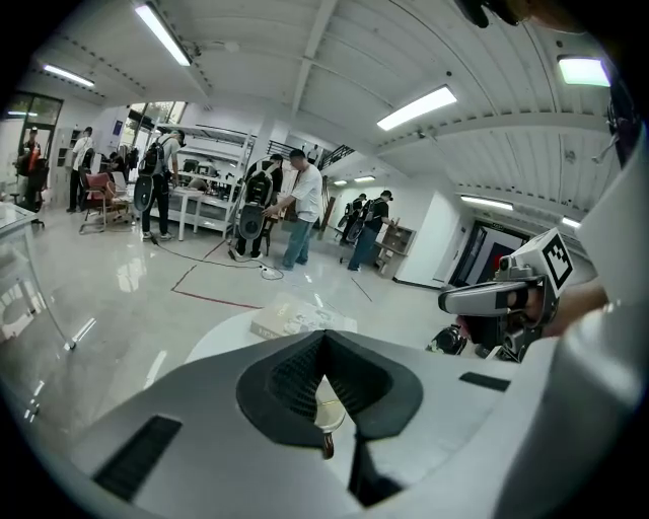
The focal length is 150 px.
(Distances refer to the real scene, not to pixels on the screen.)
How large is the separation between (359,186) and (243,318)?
6.160 meters

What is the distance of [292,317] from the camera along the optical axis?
0.396m

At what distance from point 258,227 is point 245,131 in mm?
7166

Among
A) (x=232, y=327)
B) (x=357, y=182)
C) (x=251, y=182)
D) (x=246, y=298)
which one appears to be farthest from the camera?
(x=357, y=182)

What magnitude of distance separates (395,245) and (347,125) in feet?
9.912

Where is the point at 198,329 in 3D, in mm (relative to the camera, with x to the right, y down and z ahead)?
(-897, 524, 870)

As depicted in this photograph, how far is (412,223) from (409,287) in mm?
1622

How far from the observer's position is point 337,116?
235.1 centimetres

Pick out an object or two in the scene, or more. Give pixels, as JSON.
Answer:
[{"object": "cup", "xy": [327, 412]}]

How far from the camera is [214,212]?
329.3 centimetres

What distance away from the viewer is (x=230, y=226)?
9.601ft

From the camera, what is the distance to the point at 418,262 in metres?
3.527

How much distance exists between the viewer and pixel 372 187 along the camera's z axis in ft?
15.922

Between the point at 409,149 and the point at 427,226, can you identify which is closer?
the point at 409,149

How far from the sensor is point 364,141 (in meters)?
2.936

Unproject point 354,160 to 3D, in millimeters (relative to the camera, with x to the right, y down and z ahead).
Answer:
(949, -2845, 3971)

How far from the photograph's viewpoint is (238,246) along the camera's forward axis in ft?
6.901

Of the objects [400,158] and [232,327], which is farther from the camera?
[400,158]
